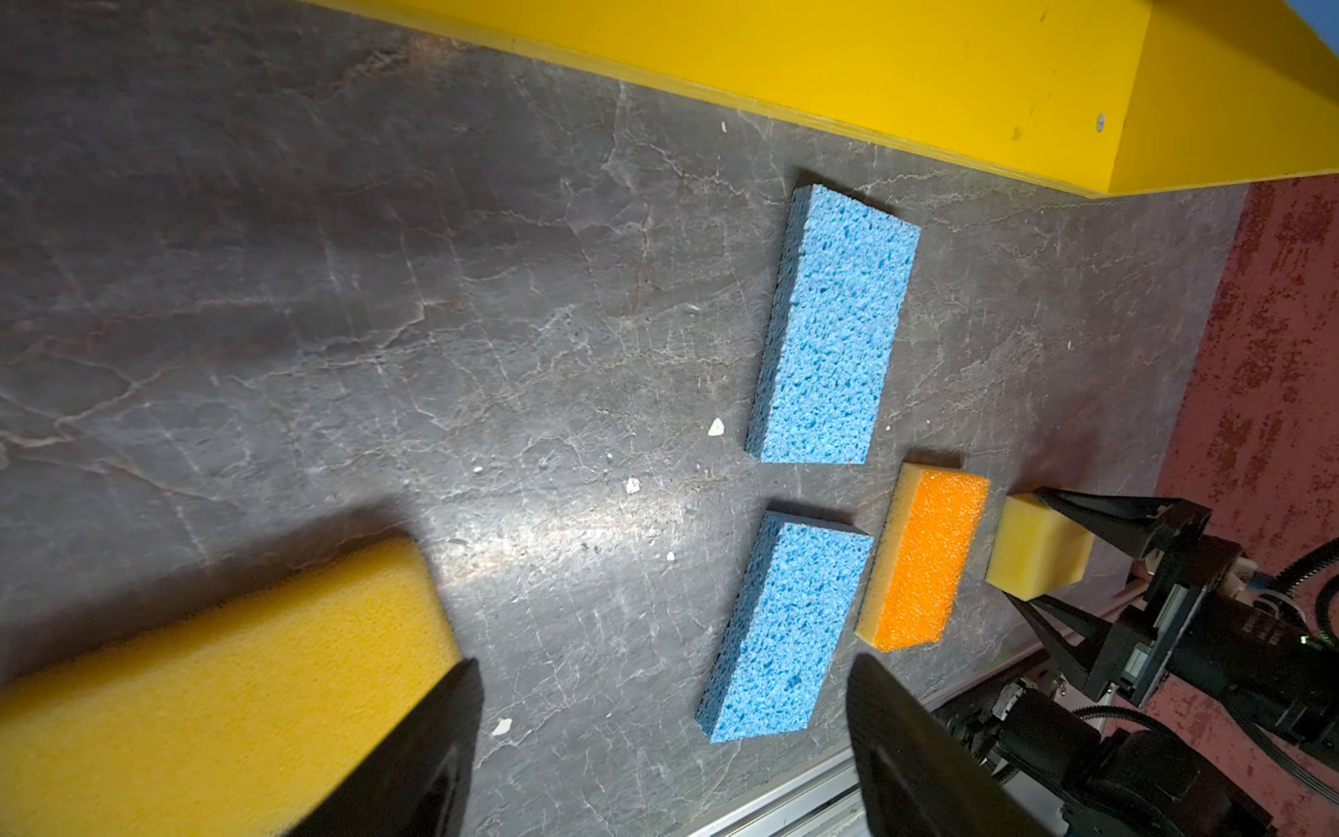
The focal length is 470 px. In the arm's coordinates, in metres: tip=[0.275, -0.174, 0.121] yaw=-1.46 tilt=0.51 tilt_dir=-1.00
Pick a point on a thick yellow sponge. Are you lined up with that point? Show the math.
Thick yellow sponge: at (202, 727)
Where the gripper would land: (532, 484)
Gap right in the picture ≈ -0.101 m
Gap up in the picture ≈ -0.043 m
Picture right, in the arm's axes = (cos(yaw), sin(yaw)) = (cos(-1.46), sin(-1.46)) = (0.111, -0.994)
Picture up, in the arm's axes = (-sin(yaw), cos(yaw)) = (0.994, 0.111)
Move = gap right × picture right + gap up × picture up = -0.101 × (0.111, -0.994) + (-0.043) × (0.994, 0.111) = (-0.054, 0.096) m
Goal = tip + move = (0.275, -0.174) + (-0.054, 0.096) = (0.221, -0.078) m
Length of the move = √((-0.054)² + 0.096²) = 0.110 m
Lined up (within 0.02 m)? 0.110 ≥ 0.02, so no
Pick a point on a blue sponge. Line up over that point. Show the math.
Blue sponge: at (848, 251)
Where the gripper would land: (532, 484)
Gap right in the picture ≈ 0.149 m
Gap up in the picture ≈ 0.088 m
Picture right, in the arm's axes = (cos(yaw), sin(yaw)) = (cos(-1.46), sin(-1.46)) = (0.111, -0.994)
Picture up, in the arm's axes = (-sin(yaw), cos(yaw)) = (0.994, 0.111)
Move = gap right × picture right + gap up × picture up = 0.149 × (0.111, -0.994) + 0.088 × (0.994, 0.111) = (0.104, -0.138) m
Goal = tip + move = (0.275, -0.174) + (0.104, -0.138) = (0.379, -0.312) m
Length of the move = √(0.104² + (-0.138)²) = 0.173 m
Lined up to begin with (within 0.02 m)? 0.173 ≥ 0.02, so no
